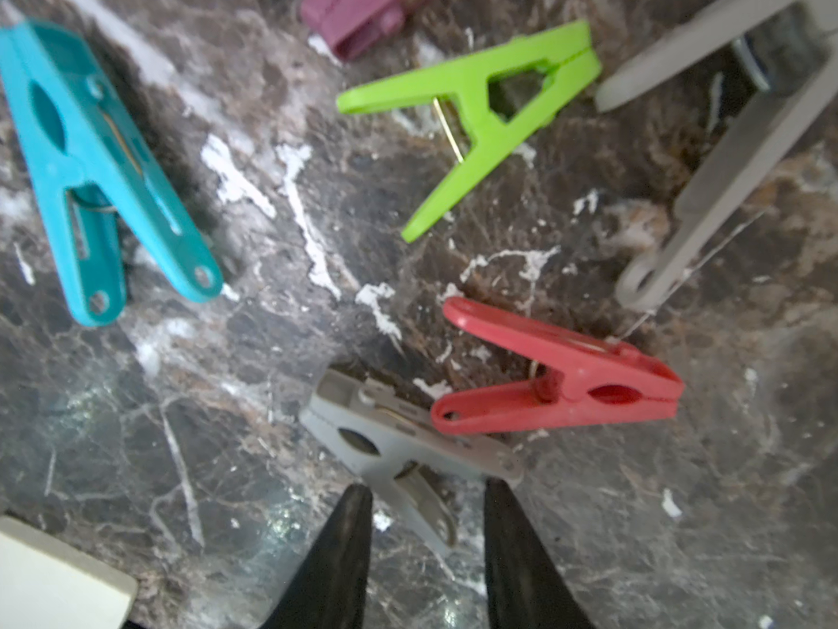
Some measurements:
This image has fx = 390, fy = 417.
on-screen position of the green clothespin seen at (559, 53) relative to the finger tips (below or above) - above
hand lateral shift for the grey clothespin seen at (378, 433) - 1.1 cm left
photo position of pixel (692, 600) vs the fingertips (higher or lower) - lower
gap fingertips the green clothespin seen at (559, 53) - 9.6 cm
